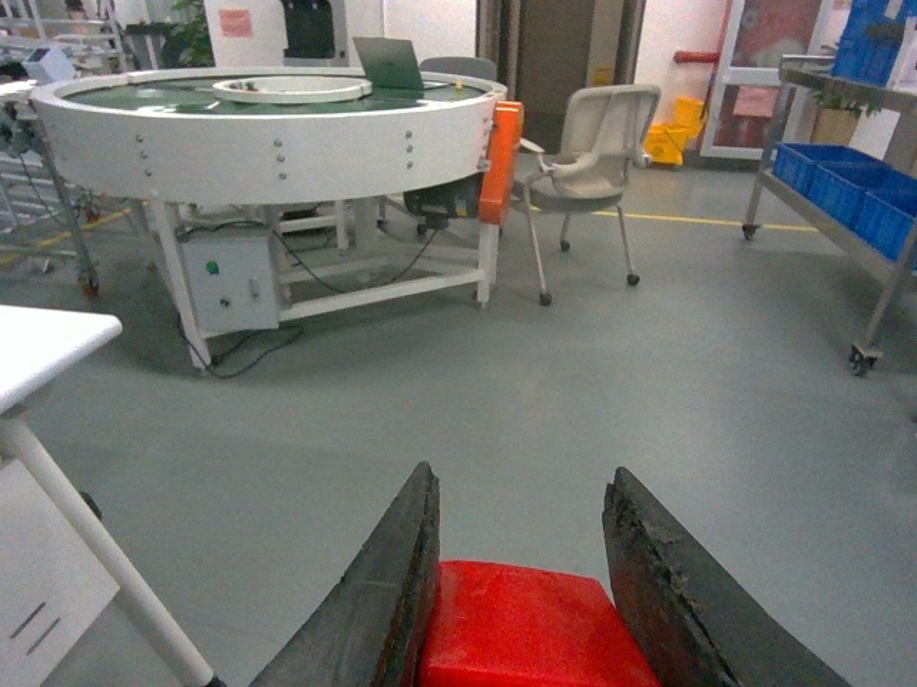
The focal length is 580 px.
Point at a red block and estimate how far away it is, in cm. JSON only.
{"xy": [510, 626], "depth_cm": 8.0}
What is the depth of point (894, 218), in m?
1.965
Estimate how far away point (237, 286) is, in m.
1.823
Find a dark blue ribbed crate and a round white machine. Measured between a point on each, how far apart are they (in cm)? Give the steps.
Dark blue ribbed crate: pixel (838, 189), depth ≈ 234.6 cm
Round white machine: pixel (145, 135), depth ≈ 155.9 cm
Difference across the image ≈ 240.4 cm
Depth difference = 234.6 − 155.9 = 78.7 cm
Straight-line distance = √(difference across the image² + depth difference²) = √(240.4² + 78.7²) = 253.0 cm
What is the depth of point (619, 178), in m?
2.435
